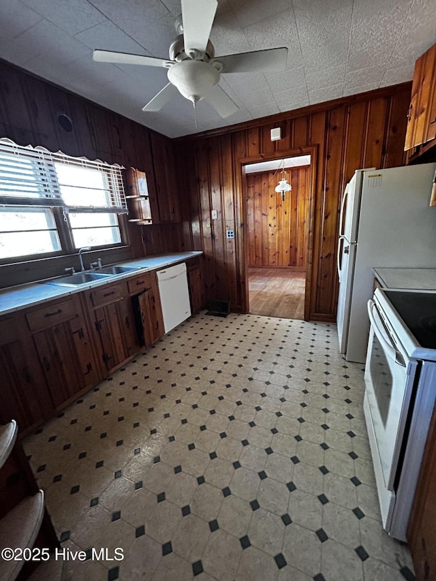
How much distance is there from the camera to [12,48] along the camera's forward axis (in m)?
1.62

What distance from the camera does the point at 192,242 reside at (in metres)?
3.90

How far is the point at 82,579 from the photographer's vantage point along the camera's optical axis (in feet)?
3.30

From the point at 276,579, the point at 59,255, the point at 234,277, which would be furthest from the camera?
the point at 234,277

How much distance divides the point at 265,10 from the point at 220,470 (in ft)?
9.02

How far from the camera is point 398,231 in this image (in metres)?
1.93

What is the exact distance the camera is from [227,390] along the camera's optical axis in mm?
2080

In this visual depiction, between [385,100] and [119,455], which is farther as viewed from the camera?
[385,100]

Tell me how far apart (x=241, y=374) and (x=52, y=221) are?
2.39 m

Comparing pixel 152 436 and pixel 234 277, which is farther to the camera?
pixel 234 277

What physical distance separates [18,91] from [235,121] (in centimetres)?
220

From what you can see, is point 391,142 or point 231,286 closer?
point 391,142

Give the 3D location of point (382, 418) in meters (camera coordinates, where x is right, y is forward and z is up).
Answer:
(0.82, 1.19, -0.64)

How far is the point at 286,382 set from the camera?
214 cm

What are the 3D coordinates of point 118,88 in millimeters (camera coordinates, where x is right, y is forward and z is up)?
(-909, 2189, 1850)

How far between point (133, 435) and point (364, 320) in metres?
2.16

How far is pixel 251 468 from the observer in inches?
55.9

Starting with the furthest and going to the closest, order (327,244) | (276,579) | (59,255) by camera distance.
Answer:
(327,244) > (59,255) > (276,579)

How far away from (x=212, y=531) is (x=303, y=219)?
599cm

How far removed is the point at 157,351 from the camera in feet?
9.26

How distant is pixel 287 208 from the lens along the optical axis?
6000mm

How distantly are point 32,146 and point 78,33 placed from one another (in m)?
0.96

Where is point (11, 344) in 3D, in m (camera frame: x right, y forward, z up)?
(-1.38, 1.59, -0.36)
